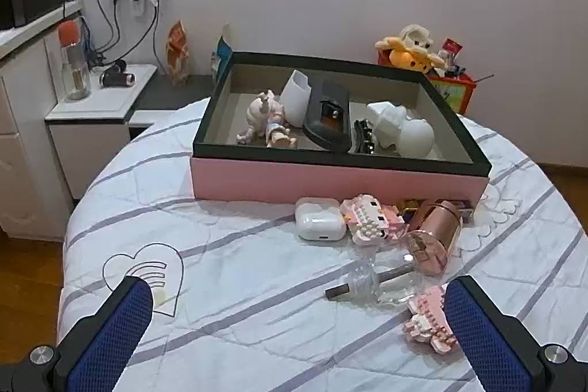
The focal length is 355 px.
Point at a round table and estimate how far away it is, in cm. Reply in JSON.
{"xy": [246, 350], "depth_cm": 21.1}
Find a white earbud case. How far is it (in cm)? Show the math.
Pixel: (317, 217)
Opposite edges: (295, 219), (344, 219)
Apparent span = 344 - 295 = 49 px
Physical span ~ 4.1 cm
Depth = focal length * physical span / apparent span = 355 * 4.1 / 49 = 29.7 cm
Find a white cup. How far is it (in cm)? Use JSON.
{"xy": [294, 95], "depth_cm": 40.6}
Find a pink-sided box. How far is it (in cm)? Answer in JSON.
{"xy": [338, 185], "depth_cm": 31.4}
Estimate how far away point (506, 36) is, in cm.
125.4
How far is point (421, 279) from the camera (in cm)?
27.0
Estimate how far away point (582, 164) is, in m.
1.763
